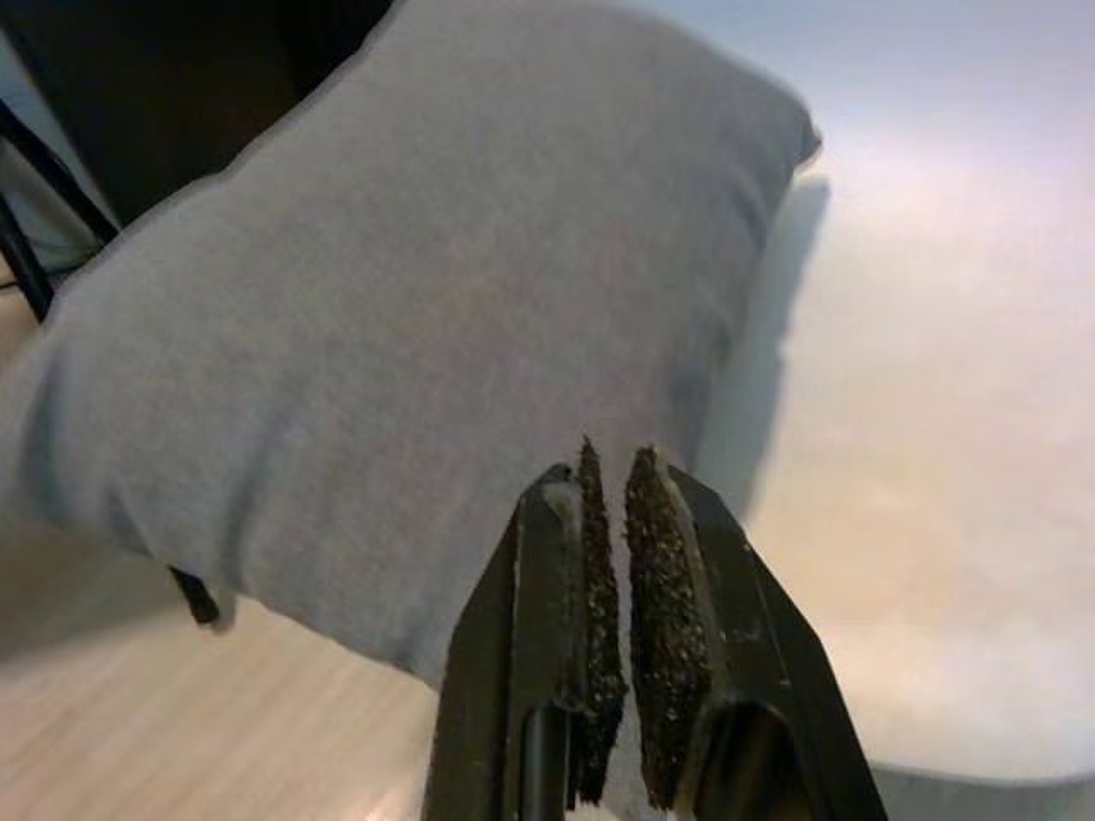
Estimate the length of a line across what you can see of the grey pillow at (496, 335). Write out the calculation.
Physical size ≈ 22.3 cm
Opposite edges: (164, 204), (700, 416)
Size in pixels = √((700 − 164)² + (416 − 204)²) = 576 px
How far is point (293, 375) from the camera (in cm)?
21.7
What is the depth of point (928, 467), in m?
0.309
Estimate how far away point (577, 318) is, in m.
0.236
